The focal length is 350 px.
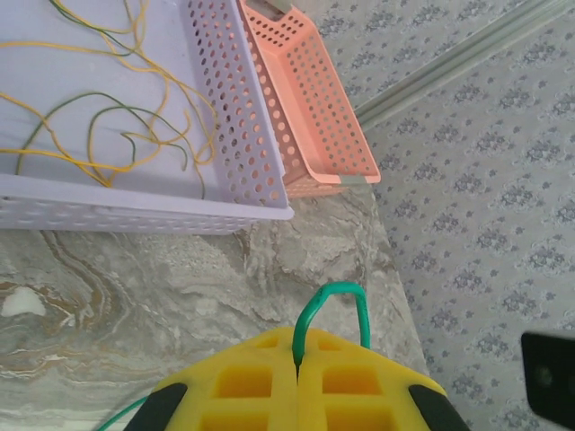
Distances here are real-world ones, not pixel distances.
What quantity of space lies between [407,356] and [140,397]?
0.444 m

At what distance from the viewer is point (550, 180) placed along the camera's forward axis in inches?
23.37

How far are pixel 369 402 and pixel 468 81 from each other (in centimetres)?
79.4

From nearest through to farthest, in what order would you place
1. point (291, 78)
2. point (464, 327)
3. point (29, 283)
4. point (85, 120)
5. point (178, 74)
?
point (29, 283) → point (85, 120) → point (178, 74) → point (291, 78) → point (464, 327)

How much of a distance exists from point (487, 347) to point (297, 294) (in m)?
0.416

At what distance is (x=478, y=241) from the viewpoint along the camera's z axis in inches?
25.57

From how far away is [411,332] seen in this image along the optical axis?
60.6 centimetres

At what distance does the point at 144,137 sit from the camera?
1.047 feet

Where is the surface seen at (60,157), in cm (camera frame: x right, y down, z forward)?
(-16.8, -4.2, 25.3)

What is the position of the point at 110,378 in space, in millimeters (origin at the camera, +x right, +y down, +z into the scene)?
(-118, 106, 227)

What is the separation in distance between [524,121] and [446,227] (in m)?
0.234

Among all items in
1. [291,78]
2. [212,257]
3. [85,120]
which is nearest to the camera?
[85,120]

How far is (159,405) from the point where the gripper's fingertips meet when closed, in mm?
42

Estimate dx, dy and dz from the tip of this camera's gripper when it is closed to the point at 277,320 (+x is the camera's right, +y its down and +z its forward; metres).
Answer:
(-0.017, 0.073, 0.274)

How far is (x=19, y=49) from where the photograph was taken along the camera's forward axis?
0.261 meters

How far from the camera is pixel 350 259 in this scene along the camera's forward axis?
1.765 ft

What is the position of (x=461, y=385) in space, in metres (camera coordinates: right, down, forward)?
(0.304, 0.305, 0.626)

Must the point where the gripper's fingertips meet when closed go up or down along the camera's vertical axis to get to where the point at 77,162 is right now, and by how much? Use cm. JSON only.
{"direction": "up", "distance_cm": 7.5}

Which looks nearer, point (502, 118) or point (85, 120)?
point (85, 120)

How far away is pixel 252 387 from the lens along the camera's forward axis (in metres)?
0.073

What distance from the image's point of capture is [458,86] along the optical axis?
28.25 inches

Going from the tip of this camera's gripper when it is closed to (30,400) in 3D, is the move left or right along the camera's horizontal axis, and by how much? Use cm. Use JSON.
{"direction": "left", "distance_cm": 14.6}

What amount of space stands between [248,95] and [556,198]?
54.6cm

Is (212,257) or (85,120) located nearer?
(85,120)

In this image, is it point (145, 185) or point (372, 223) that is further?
point (372, 223)

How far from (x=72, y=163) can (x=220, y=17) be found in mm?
242

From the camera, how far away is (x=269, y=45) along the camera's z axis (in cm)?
57.9
